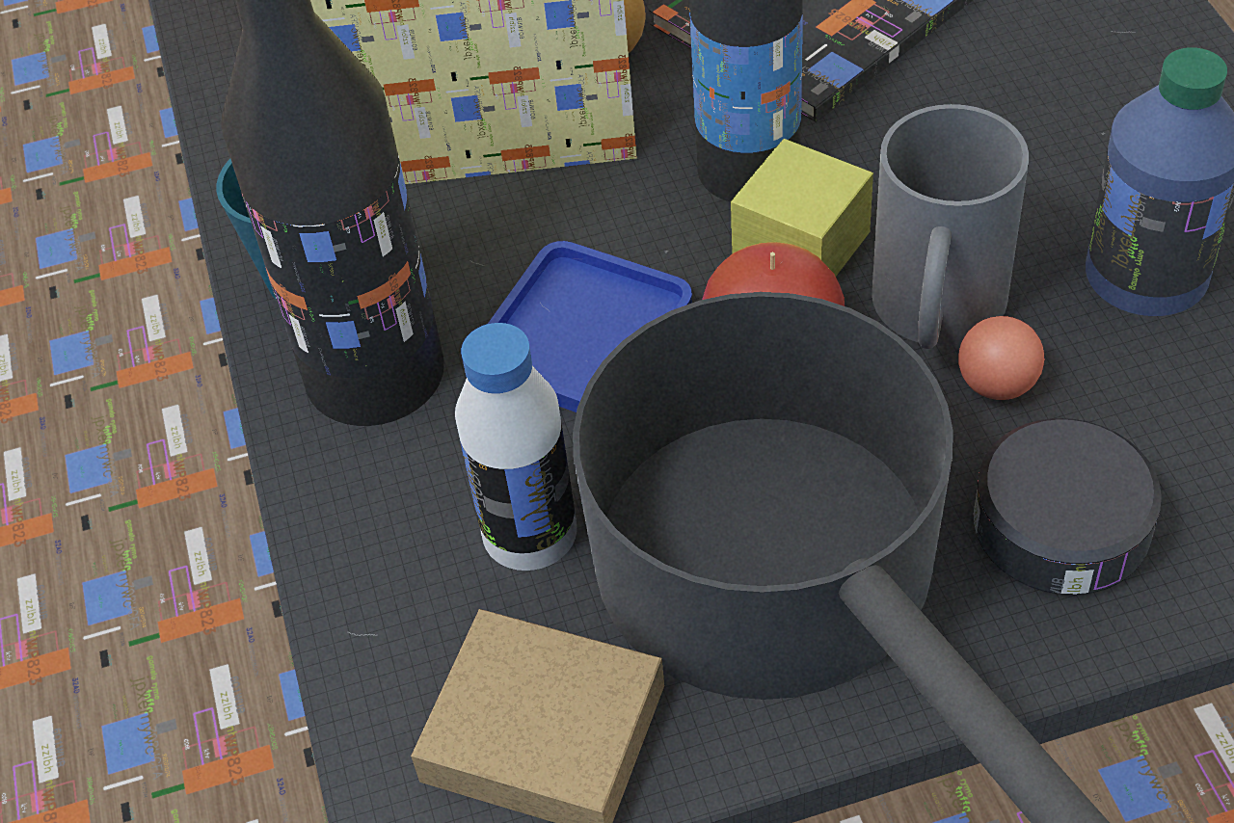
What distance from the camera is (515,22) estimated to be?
0.971 metres

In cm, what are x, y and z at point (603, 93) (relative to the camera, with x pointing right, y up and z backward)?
(-0.7, 18.0, -101.5)

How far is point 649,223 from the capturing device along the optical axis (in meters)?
1.023

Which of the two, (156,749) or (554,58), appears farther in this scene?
(156,749)

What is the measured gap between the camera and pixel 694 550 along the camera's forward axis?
875 mm

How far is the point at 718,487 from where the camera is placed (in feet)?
2.947

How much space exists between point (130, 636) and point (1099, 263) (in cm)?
135.3

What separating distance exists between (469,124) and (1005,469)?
0.372m

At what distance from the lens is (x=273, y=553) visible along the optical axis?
0.897 m

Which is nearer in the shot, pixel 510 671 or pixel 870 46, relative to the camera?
pixel 510 671

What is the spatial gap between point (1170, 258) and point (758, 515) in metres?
0.252

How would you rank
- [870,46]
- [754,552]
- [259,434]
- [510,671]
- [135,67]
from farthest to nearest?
[135,67] → [870,46] → [259,434] → [754,552] → [510,671]

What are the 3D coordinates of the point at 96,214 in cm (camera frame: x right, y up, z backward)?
(-70.3, 26.6, -242.2)

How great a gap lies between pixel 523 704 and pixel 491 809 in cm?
4.9

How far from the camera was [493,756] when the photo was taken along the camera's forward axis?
0.788 m

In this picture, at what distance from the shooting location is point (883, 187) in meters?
0.898

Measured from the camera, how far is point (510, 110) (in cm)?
101.8
